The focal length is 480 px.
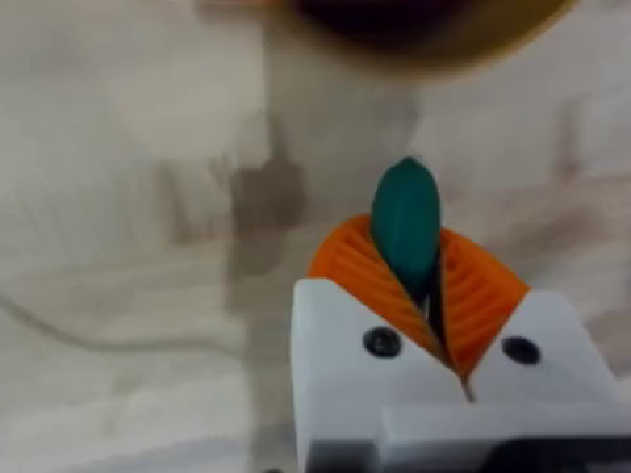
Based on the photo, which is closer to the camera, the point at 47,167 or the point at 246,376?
the point at 47,167

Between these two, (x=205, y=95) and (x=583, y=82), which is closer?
(x=205, y=95)

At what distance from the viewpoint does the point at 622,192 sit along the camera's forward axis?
0.302 meters

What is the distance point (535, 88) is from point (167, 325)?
0.772 ft

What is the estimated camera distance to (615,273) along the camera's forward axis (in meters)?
0.324

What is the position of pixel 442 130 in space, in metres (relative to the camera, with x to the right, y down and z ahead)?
(0.066, -0.056, 0.260)

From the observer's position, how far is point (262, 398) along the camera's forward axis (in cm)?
29.7

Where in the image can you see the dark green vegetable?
(406, 209)

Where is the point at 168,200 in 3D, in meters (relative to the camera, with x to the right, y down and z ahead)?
(-0.074, -0.018, 0.239)

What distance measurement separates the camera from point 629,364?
1.169 feet

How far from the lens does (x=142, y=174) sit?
23.2 cm

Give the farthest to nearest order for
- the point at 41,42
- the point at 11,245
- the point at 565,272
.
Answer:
1. the point at 565,272
2. the point at 11,245
3. the point at 41,42

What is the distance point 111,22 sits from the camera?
205 mm

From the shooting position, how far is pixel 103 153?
224 millimetres

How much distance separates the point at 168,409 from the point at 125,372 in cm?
3.7

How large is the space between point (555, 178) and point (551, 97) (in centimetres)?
4.6

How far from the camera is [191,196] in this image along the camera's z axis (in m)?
0.241

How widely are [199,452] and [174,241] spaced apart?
0.478 feet
